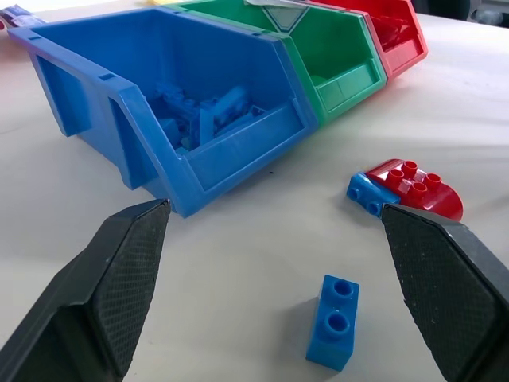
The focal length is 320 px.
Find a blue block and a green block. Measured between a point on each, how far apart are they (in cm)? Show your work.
Blue block: pixel (332, 332), depth ≈ 12.0 cm
Green block: pixel (342, 85), depth ≈ 25.7 cm
Gap across the image ≈ 14.8 cm
Depth gap = 25.7 - 12.0 = 13.7 cm
Straight-line distance = √(gap across the image² + depth gap²) = √(14.8² + 13.7²) = 20.2 cm
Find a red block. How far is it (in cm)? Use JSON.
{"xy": [421, 190], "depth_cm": 18.8}
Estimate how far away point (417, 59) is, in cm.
34.8
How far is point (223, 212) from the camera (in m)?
0.20
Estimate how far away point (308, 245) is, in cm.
17.8
